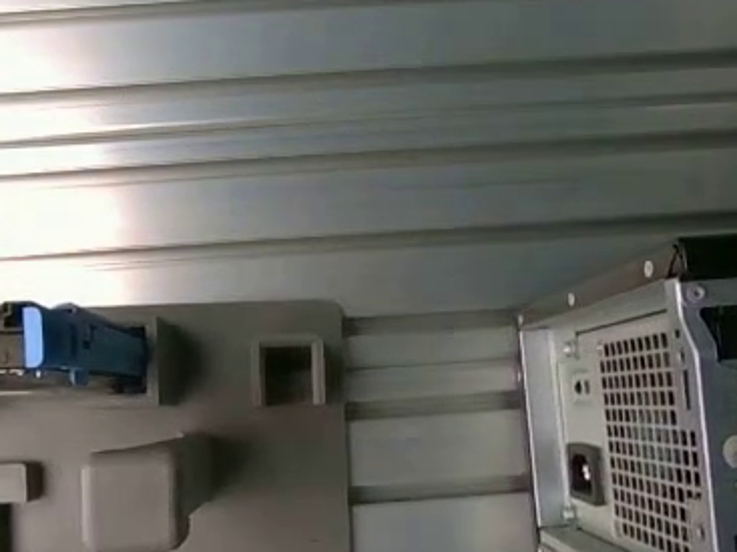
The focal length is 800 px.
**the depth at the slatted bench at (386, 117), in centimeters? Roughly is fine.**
approx. 39 cm

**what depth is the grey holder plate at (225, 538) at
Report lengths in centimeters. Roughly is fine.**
approx. 35 cm

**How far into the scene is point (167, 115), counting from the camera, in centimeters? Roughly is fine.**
approx. 38 cm

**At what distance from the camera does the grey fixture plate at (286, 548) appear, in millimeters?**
approx. 352 mm

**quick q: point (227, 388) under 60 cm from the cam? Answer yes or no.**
yes

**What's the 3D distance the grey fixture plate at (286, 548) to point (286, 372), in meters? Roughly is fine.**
approx. 0.08 m

